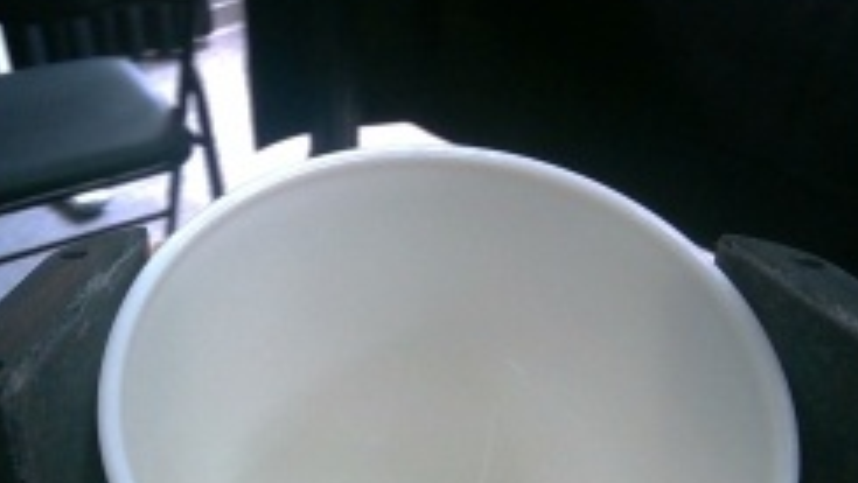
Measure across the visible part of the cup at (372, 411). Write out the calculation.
Real span ≈ 6.9 cm
Opposite edges: (99, 411), (789, 411)
Apparent span = 789 - 99 = 690 px
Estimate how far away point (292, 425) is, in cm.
11.4
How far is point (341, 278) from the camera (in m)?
0.10
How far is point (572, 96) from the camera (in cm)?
130.6
